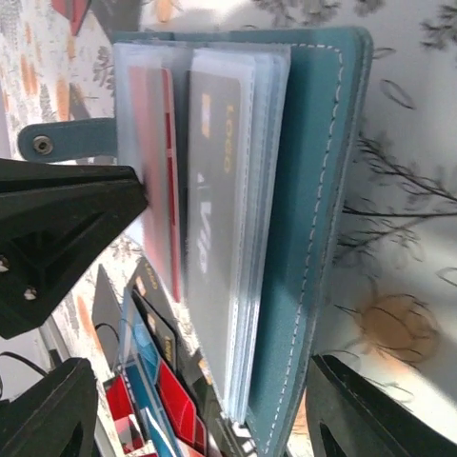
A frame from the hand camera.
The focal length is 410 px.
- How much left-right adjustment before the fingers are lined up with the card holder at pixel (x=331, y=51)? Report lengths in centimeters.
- right 2.1 cm
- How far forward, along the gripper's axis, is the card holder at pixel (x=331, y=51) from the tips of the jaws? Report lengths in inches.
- roughly 0.2 in
